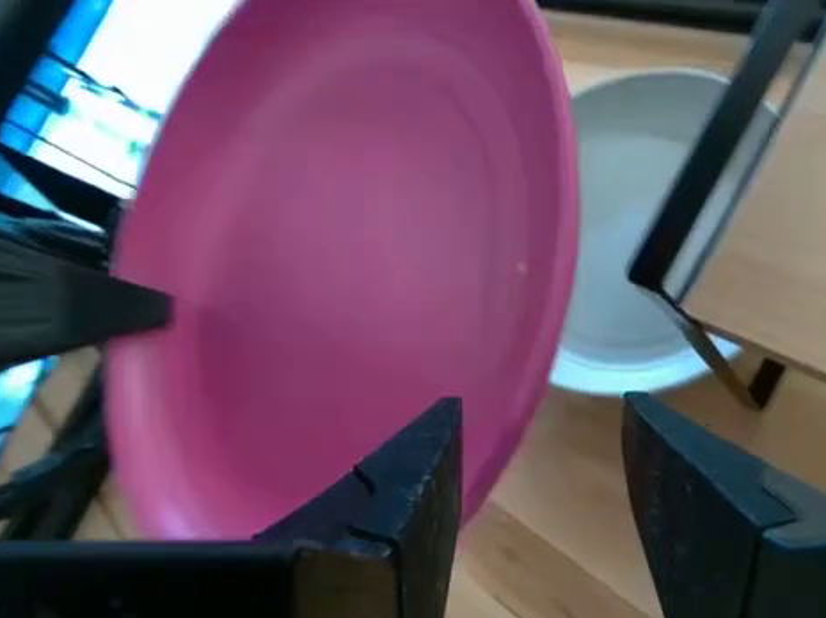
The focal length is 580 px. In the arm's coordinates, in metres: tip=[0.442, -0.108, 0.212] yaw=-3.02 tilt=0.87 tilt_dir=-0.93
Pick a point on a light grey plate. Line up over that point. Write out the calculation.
Light grey plate: at (603, 293)
Spot straight below the gripper: (649, 461)
Gap right in the image ≈ -0.054 m
Gap up in the image ≈ 0.116 m
Image right, in the arm's axes = (cos(yaw), sin(yaw)) = (cos(-3.02), sin(-3.02)) = (-0.993, -0.121)
Image up, in the arm's axes = (-sin(yaw), cos(yaw)) = (0.121, -0.993)
Move = gap right × image right + gap up × image up = -0.054 × (-0.993, -0.121) + 0.116 × (0.121, -0.993) = (0.068, -0.109) m
Target = tip + move = (0.442, -0.108) + (0.068, -0.109) = (0.510, -0.217) m
Length of the move = √(0.068² + (-0.109)²) = 0.128 m
Already lined up (within 0.02 m)? 0.128 ≥ 0.02, so no
